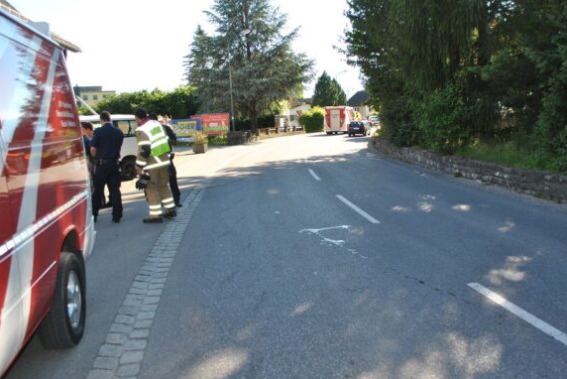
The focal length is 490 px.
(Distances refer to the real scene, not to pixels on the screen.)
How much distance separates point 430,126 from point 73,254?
13756 mm

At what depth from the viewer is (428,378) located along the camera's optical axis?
3.19 metres

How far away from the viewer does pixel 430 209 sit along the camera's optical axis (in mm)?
8981

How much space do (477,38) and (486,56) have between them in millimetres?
693

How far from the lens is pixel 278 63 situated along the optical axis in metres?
47.7

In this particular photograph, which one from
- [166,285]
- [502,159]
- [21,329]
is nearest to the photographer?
[21,329]

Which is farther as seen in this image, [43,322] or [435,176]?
[435,176]

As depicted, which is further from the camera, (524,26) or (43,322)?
(524,26)

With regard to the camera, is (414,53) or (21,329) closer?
(21,329)

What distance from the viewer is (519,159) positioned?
1162cm

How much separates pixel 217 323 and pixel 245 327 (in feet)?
0.86

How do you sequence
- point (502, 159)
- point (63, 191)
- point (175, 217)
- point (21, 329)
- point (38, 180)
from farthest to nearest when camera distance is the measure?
point (502, 159) → point (175, 217) → point (63, 191) → point (38, 180) → point (21, 329)

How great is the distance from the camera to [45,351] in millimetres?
3781

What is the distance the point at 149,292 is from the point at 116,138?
458 cm

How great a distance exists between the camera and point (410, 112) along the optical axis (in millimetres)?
20227

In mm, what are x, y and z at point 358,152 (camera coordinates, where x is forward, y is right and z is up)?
(25341, 3855, 1917)

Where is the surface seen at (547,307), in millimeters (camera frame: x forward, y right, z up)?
(4244, 2276, -1011)

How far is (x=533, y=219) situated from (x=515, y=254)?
2411 mm

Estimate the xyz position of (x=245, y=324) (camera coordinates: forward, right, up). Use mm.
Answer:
(4124, -317, -1124)

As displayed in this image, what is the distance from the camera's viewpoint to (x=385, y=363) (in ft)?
11.1

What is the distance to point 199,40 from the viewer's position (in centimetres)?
4795

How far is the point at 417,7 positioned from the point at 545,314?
42.5ft

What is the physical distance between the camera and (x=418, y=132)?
19429 mm
